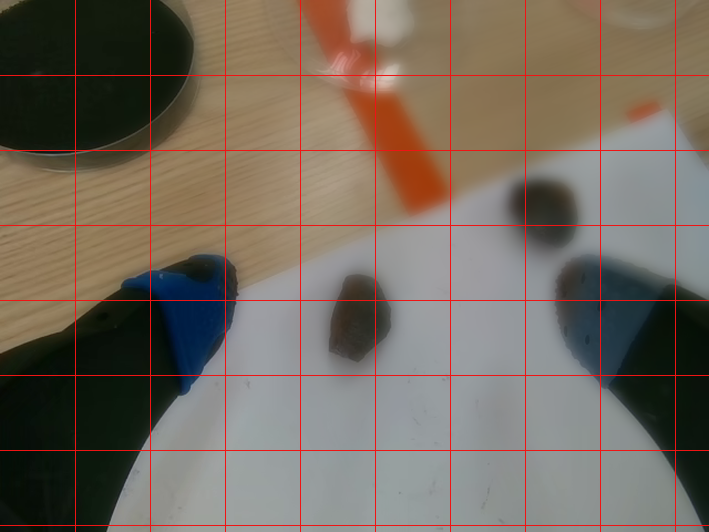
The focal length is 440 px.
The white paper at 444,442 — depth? 14.7 centimeters
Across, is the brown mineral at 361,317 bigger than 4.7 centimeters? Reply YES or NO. NO
